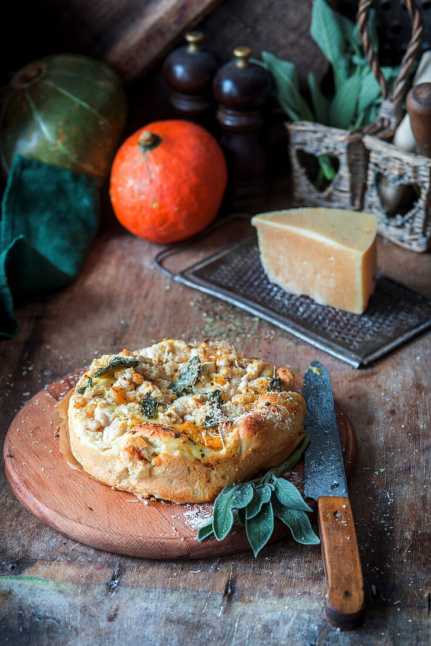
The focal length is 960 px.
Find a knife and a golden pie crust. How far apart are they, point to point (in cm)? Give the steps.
Knife: at (332, 502), depth ≈ 66.4 cm
Golden pie crust: at (181, 420), depth ≈ 69.7 cm
Gap in the image plane ≈ 11.8 cm
Depth gap = 69.7 - 66.4 = 3.3 cm
Straight-line distance = sqrt(gap in the image plane^2 + depth gap^2) = sqrt(11.8^2 + 3.3^2) = 12.3 cm
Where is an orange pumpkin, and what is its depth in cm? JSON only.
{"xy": [167, 181], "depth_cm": 99.4}
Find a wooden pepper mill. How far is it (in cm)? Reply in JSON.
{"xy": [243, 128], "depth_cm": 106.4}
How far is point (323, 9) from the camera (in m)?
1.056
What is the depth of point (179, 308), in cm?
95.1
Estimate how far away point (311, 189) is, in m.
1.102
